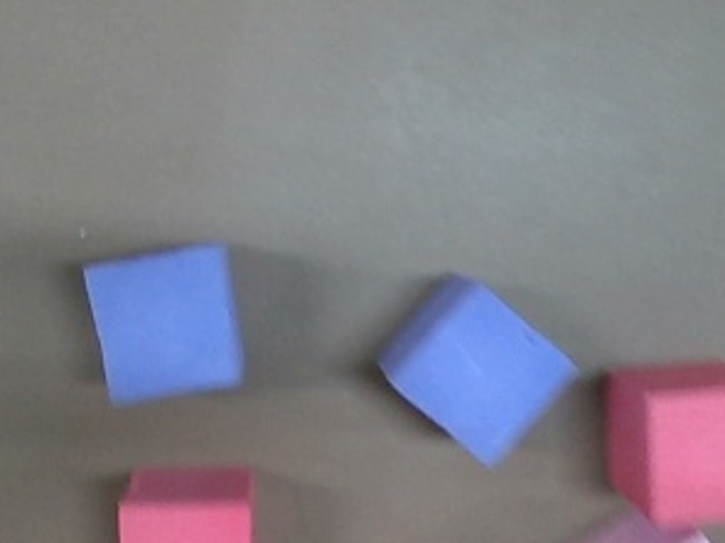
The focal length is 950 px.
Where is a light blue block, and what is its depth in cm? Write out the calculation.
Position in the image: (468, 364)
Opposite edges: (430, 419), (520, 315)
Span in the image = √((520 - 430)² + (419 - 315)²) = 138 px
Real span ≈ 6.0 cm
Depth = focal length × real span / span in the image = 950 × 6.0 / 138 = 41.3 cm
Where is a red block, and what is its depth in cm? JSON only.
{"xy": [696, 428], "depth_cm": 41.7}
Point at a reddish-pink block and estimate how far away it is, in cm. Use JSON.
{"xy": [185, 519], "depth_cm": 42.5}
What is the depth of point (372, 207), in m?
0.467
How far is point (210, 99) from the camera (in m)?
0.462
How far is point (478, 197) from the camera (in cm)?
46.5
